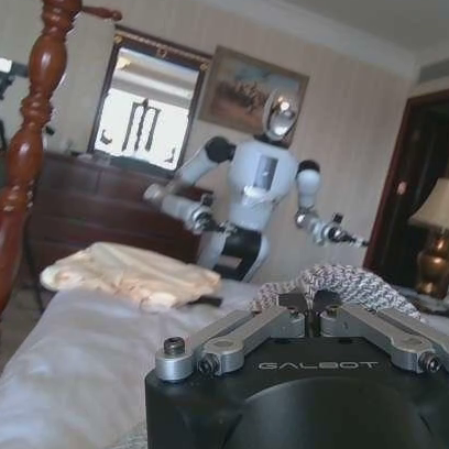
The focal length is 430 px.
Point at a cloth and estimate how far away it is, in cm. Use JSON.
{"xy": [153, 280], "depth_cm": 125.3}
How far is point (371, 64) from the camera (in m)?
3.88
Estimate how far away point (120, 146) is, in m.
3.32
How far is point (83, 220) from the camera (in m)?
2.92
